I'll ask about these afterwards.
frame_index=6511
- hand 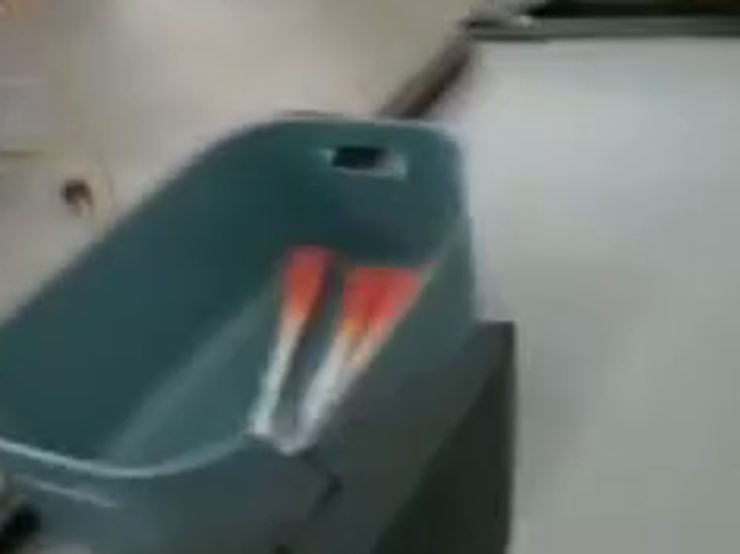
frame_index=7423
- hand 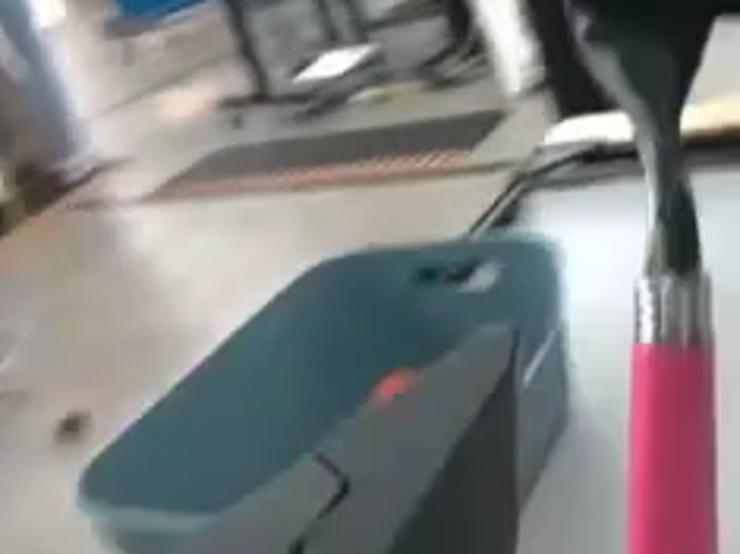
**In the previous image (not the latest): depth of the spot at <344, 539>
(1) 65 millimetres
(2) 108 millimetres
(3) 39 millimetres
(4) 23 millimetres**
1

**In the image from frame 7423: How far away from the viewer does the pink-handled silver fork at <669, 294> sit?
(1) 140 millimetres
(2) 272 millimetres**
1

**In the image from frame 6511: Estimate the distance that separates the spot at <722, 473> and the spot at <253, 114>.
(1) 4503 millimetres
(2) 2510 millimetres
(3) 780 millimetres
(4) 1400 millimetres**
2

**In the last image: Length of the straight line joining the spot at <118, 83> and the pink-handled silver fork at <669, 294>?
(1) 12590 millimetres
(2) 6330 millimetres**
2

